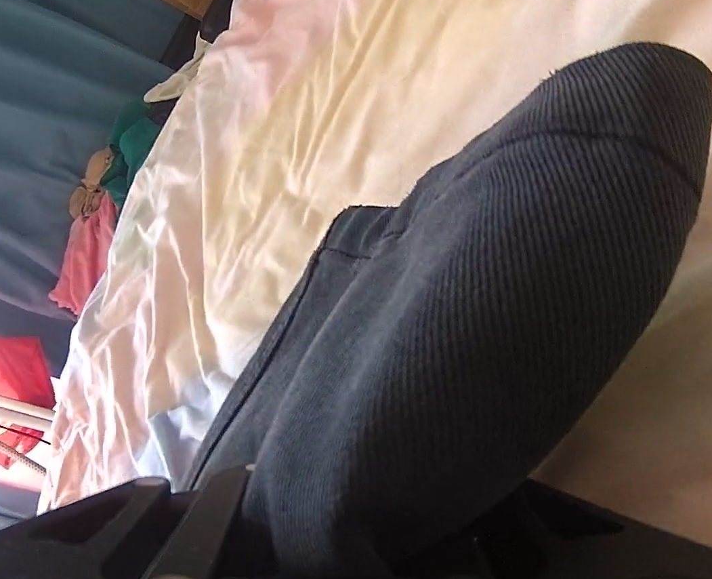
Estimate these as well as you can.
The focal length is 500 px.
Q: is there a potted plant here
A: no
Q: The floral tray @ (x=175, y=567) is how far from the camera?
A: I can't spot any floral tray.
Q: camera to the spot at (x=261, y=91) distance pls
A: ~47 centimetres
